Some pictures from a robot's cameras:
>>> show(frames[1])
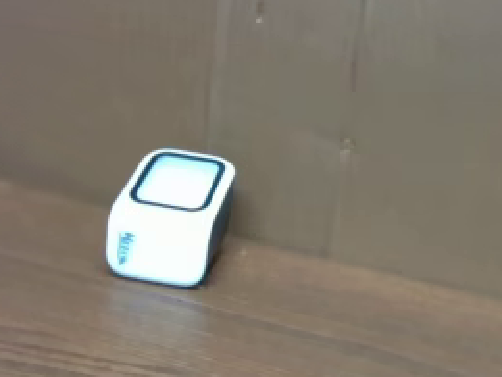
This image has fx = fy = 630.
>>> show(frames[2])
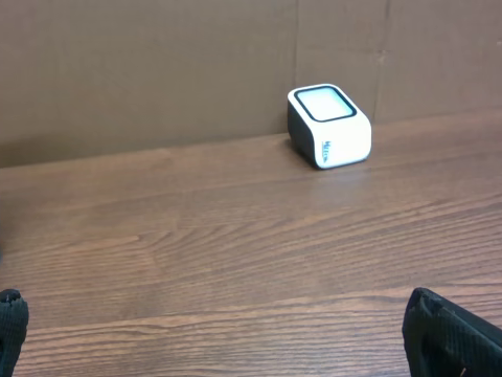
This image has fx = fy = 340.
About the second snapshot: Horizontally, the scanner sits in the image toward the right.
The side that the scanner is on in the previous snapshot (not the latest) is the left.
